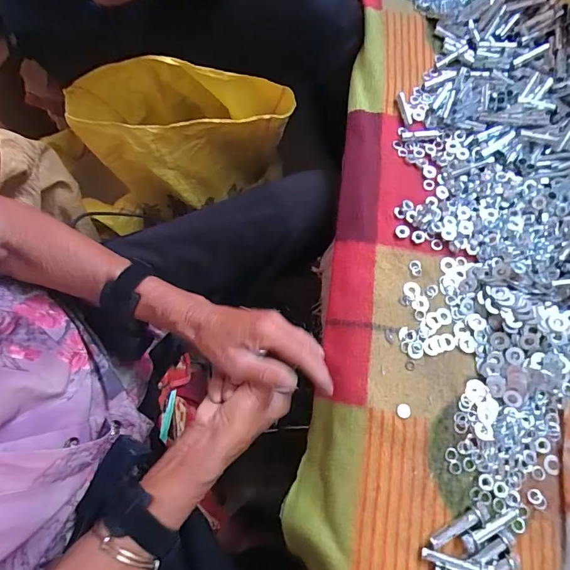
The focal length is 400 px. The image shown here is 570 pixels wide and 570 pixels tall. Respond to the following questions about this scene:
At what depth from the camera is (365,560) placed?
350mm

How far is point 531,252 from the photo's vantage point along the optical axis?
1.364 feet

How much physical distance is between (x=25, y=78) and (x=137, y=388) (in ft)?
2.172

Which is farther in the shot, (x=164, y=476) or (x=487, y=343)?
(x=487, y=343)

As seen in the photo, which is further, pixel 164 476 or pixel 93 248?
pixel 93 248

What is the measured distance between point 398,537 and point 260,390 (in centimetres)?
17.9

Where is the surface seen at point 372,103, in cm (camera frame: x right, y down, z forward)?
(10.9, -22.4, 49.9)

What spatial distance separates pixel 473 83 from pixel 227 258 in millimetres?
375

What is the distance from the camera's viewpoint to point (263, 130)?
1.944 feet

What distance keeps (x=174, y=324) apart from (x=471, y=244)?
1.052 feet

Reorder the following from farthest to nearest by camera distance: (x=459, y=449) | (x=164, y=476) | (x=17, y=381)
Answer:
(x=459, y=449), (x=164, y=476), (x=17, y=381)

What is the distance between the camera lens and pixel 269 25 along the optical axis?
586 mm

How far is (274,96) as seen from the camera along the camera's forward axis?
55.9 centimetres

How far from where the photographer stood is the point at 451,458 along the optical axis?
37.4 cm

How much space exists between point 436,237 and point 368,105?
192 mm

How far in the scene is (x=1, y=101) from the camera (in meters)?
0.820

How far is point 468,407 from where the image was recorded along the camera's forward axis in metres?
0.385

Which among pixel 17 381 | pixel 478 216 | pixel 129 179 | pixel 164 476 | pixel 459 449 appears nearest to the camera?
pixel 17 381

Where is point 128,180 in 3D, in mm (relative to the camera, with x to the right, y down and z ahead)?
(-237, -158, 610)

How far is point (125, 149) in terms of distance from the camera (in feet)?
1.797

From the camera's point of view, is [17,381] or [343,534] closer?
[17,381]

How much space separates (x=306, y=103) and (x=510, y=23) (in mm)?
293

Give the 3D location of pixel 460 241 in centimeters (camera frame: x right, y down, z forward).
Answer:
(19.0, -4.6, 43.5)
